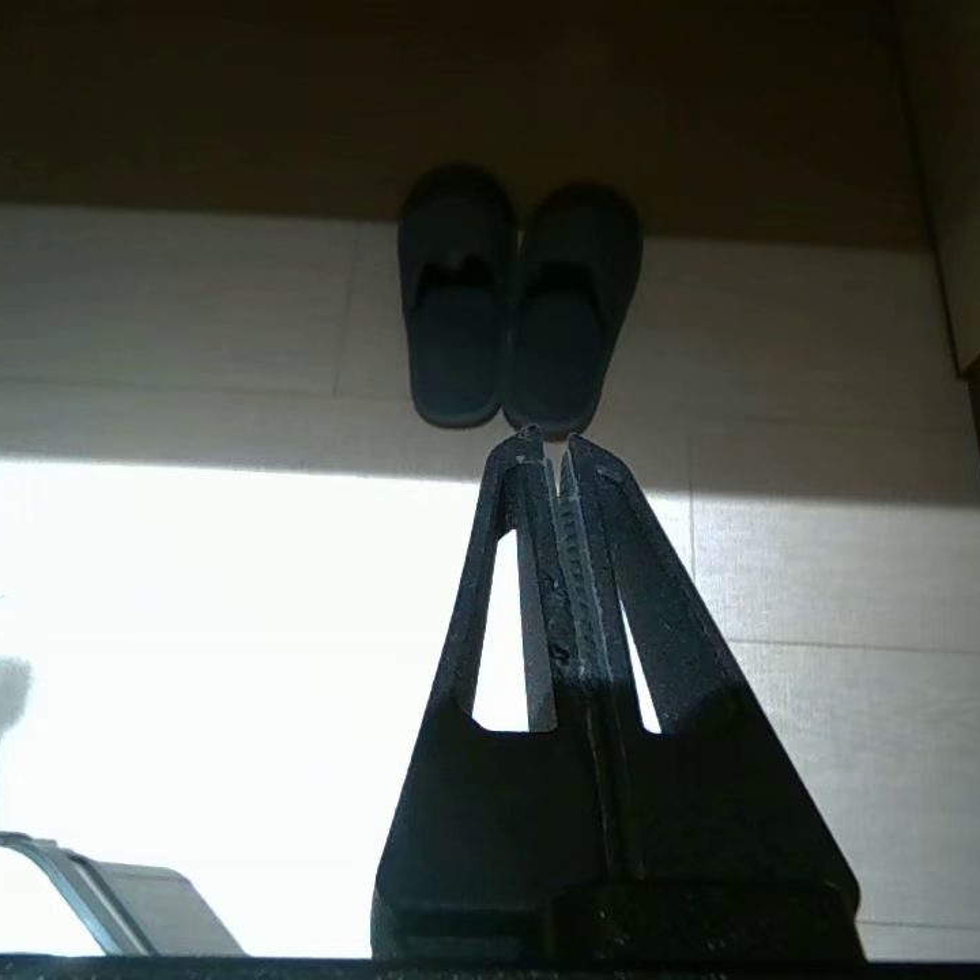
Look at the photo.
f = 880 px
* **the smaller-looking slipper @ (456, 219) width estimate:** 91 mm.
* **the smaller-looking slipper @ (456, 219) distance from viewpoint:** 771 mm.
